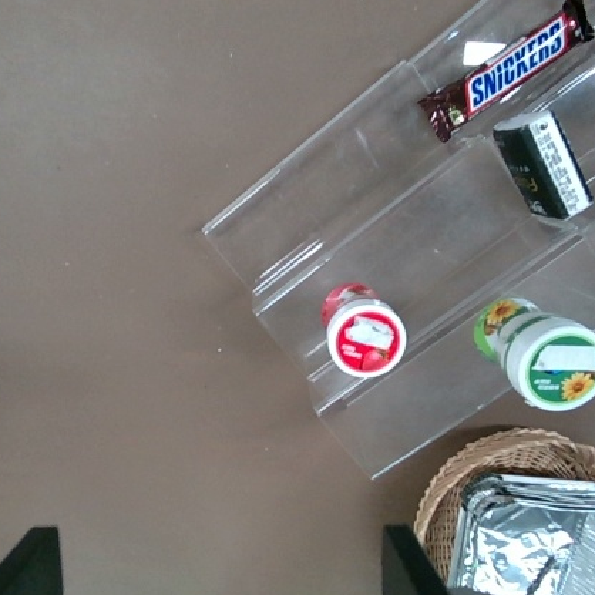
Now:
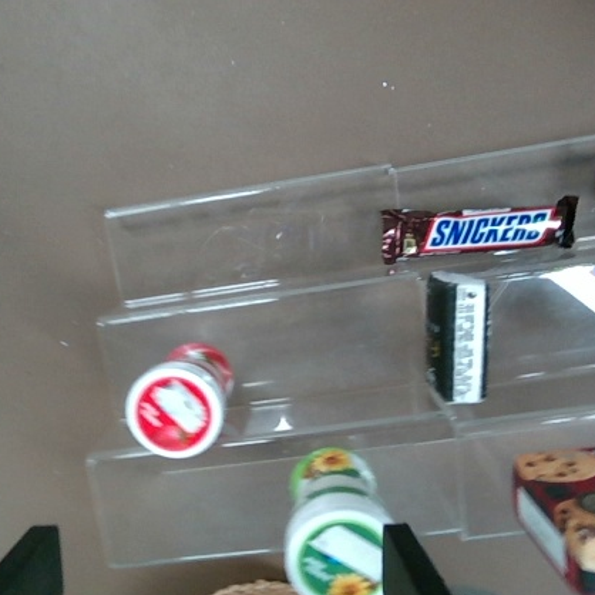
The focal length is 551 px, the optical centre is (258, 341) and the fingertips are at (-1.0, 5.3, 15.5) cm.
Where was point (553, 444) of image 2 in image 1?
out of view
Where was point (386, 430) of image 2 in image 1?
[527, 267]
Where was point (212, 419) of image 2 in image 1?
[398, 329]
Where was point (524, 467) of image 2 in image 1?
out of view
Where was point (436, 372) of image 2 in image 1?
[540, 202]
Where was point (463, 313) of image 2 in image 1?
[544, 144]
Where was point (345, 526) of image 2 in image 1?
[551, 344]
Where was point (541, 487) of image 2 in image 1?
out of view
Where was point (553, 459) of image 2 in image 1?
out of view
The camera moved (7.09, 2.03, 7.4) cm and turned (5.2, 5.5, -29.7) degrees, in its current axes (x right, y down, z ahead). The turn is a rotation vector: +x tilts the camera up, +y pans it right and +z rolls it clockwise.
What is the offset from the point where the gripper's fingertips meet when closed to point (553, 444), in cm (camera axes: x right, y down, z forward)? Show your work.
Match in image 1: out of view, so can't triangulate
Depth ≈ 32.9 cm
Right of the camera ≈ 17.8 cm
Down from the camera ≈ 6.3 cm
From the fingertips = (right, down, depth) - fingertips = (17.8, 6.3, 32.9) - (-1.0, 5.3, 15.5) = (18.8, 1.0, 17.4) cm
Is that point where the fingertips would close? no
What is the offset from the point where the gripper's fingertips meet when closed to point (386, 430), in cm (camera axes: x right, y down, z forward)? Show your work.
Match in image 1: (527, 267)
Lens distortion: small
With the camera's turn undone = (527, 267) rotated by (-5.2, -5.5, 29.7) degrees = (456, 441)
Shift in x = 456 - 386 = 70 px
Pixels from centre = 456 - 258 = 198 px
Depth = (focal length · move right - pixels from centre · move ahead) / shift = (551 · 7.09 - 198 · 7.4) / 70 = (3906.59 - 1465.2) / 70 = 2441.39 / 70 = 34.9 cm
Right of the camera = (x - centre x) · depth / focal length = (386 - 258) · 34.9 / 551 = 8.1 cm
Down from the camera = (y - centre y) · depth / focal length = (430 - 341) · 34.9 / 551 = 5.6 cm
From the fingertips = (right, down, depth) - fingertips = (8.1, 5.6, 34.9) - (-1.0, 5.3, 15.5) = (9.1, 0.3, 19.4) cm
Is that point where the fingertips would close? no
